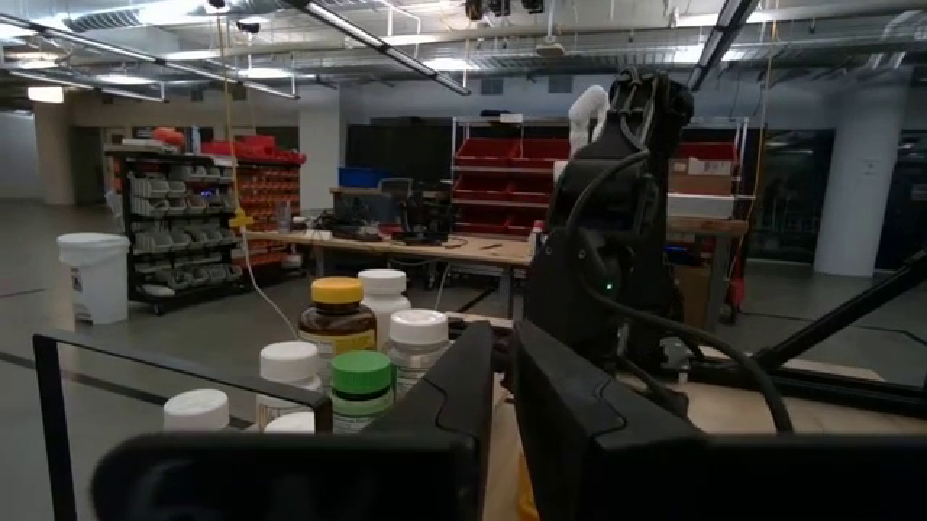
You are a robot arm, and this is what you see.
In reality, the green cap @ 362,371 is 0.04 m wide.
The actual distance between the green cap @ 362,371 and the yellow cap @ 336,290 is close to 0.12 m.
